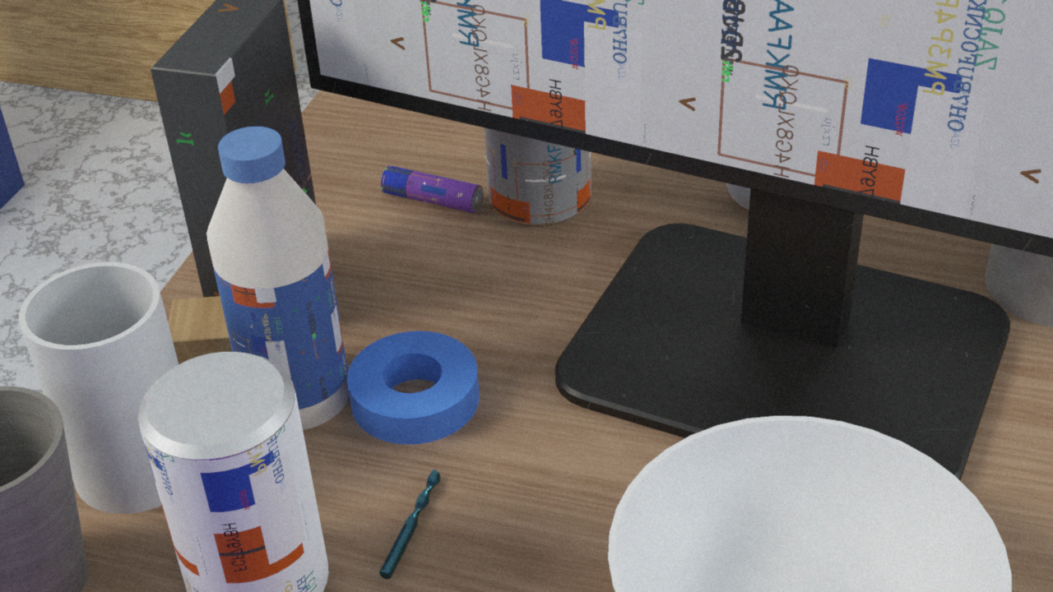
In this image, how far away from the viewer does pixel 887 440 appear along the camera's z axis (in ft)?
2.170

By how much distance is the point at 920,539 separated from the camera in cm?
65.2

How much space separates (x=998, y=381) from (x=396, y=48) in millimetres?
373

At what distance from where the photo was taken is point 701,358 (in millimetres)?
778

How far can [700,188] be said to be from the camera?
921 millimetres

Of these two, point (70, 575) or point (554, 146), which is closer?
point (70, 575)

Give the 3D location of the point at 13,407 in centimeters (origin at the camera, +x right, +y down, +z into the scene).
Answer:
(-23.6, 5.1, 65.6)

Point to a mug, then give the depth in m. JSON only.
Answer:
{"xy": [101, 373], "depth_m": 0.660}

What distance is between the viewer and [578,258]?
0.868 metres

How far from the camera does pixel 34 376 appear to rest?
2.084 m

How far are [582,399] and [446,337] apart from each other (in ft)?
0.278

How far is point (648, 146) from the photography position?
0.743m

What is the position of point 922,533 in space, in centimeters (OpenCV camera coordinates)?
(18.1, 10.9, 65.2)

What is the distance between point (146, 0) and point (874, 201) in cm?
207.5

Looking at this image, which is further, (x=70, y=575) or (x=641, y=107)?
(x=641, y=107)

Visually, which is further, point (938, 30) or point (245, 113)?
point (245, 113)

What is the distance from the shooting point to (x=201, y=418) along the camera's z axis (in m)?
0.592

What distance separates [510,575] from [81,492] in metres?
0.225
